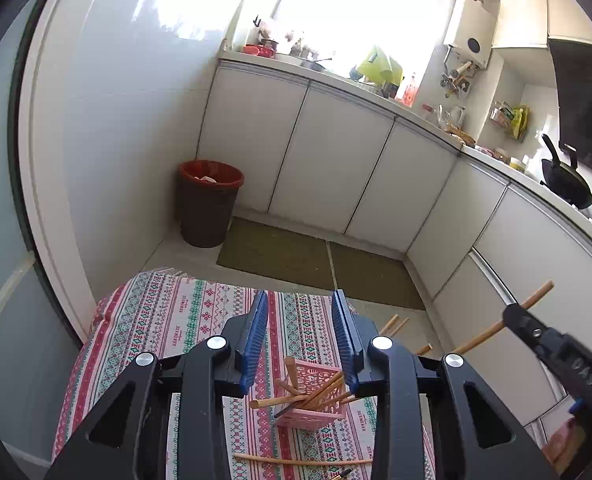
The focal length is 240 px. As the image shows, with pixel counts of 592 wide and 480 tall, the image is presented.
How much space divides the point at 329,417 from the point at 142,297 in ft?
1.245

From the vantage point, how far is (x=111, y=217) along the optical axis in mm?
481

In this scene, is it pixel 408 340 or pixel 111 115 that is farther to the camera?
pixel 408 340

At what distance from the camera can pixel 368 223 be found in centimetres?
119.6

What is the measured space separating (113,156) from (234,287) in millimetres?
413

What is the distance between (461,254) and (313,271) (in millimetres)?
662

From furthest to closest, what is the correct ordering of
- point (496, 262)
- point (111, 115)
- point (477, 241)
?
point (477, 241) → point (496, 262) → point (111, 115)

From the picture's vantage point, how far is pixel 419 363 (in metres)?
0.070

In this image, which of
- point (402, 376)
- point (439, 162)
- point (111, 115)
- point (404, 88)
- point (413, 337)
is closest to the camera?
point (402, 376)

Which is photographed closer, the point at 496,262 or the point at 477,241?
the point at 496,262

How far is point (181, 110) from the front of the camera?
2.223 ft

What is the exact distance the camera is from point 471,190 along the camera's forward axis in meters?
0.856

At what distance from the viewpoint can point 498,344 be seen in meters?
0.548

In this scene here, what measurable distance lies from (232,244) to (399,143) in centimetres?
86.4

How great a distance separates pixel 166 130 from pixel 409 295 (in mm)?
1259

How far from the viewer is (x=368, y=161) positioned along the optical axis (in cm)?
101.5

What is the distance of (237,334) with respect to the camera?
0.088m

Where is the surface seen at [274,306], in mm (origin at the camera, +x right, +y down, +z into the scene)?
(-43, 132, 470)

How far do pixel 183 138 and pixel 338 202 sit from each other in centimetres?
74.3

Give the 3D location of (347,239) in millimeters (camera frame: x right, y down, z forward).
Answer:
(271, -3, 1263)

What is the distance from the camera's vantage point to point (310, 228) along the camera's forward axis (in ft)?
4.023

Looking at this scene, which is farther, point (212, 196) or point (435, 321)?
point (435, 321)

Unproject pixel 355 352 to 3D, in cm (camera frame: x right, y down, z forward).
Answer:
(2.1, 4.0, 7.8)
